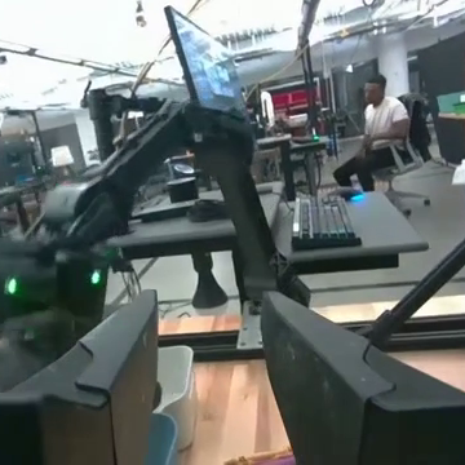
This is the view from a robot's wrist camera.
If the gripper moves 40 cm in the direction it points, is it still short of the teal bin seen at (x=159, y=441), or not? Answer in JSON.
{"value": false}

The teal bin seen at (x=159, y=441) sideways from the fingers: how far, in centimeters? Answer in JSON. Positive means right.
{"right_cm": -2.7}

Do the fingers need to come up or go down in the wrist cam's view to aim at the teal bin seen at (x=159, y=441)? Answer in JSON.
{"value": "down"}

